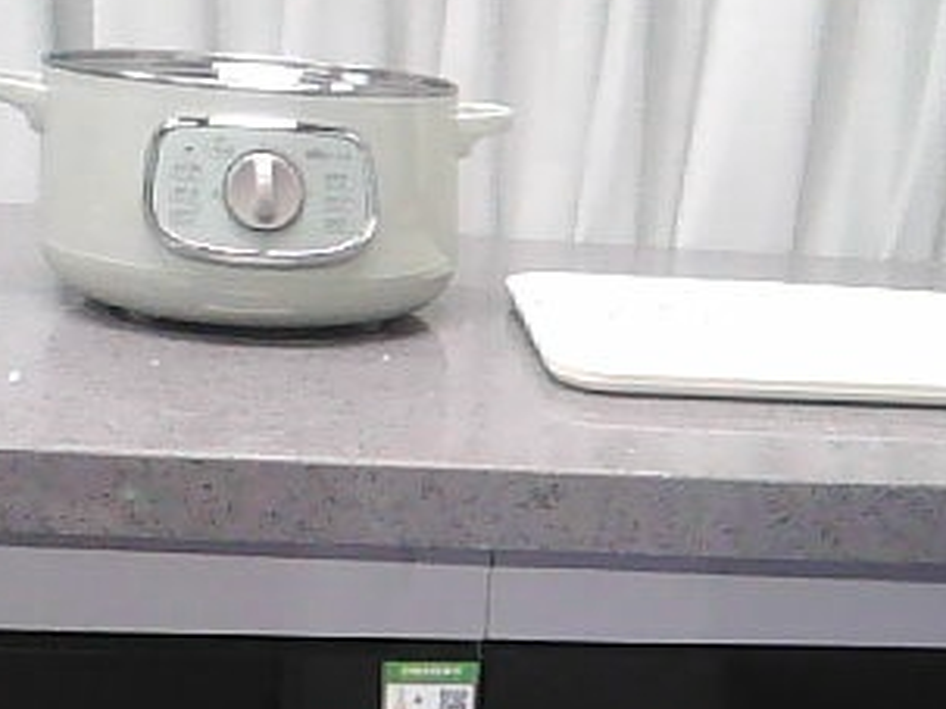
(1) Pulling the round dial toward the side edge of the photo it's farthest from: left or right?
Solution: right
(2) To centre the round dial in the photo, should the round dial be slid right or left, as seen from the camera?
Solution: right
